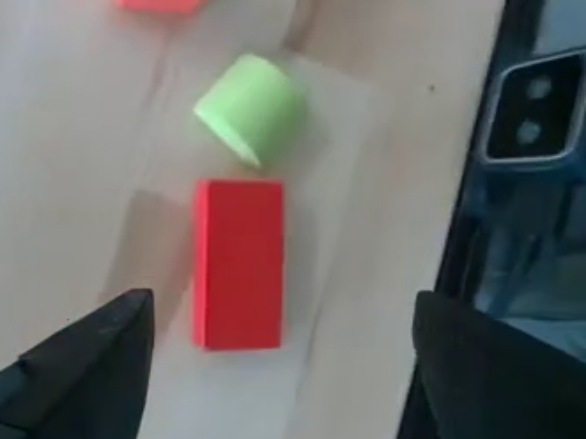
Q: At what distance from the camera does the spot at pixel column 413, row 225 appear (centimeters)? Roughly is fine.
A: That's 24cm.
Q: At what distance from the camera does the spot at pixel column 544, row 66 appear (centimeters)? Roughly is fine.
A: That's 23cm.
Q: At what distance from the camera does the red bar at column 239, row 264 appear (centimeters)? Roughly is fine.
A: That's 20cm.
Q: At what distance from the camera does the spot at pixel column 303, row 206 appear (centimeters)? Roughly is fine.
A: That's 23cm.
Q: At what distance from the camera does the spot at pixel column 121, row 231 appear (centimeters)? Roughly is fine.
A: That's 20cm.
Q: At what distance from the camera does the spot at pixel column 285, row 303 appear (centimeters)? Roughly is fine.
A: That's 22cm.
